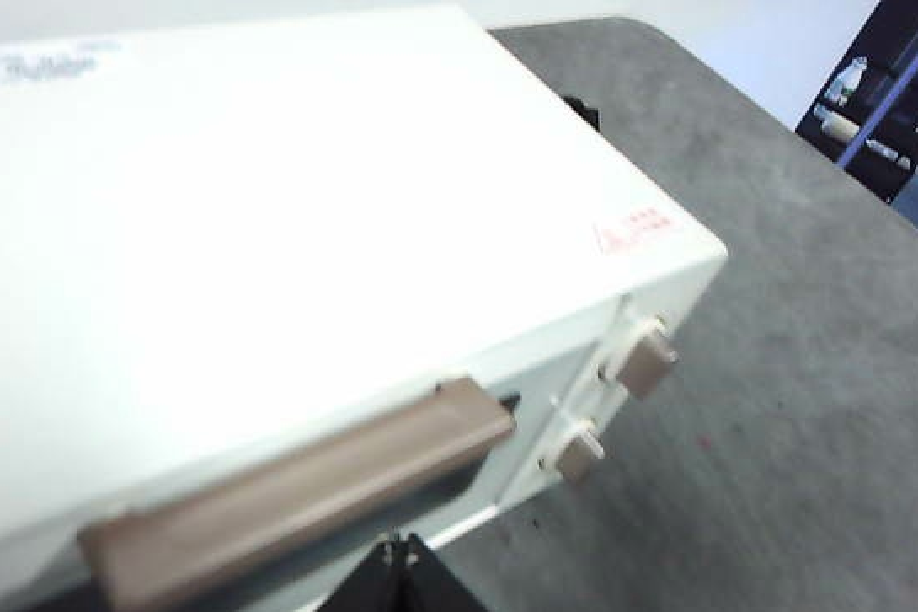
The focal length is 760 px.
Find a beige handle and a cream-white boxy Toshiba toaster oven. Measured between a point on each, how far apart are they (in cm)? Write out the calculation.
Beige handle: at (164, 555), depth: about 20.0 cm
Cream-white boxy Toshiba toaster oven: at (236, 299), depth: about 24.5 cm
Offset across the image: about 7.4 cm
Depth offset = 24.5 - 20.0 = 4.5 cm
Straight-line distance = sqrt(offset across the image^2 + depth offset^2) = sqrt(7.4^2 + 4.5^2) = 8.7 cm
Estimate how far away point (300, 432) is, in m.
0.226
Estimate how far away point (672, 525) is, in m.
0.484
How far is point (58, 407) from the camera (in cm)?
20.7
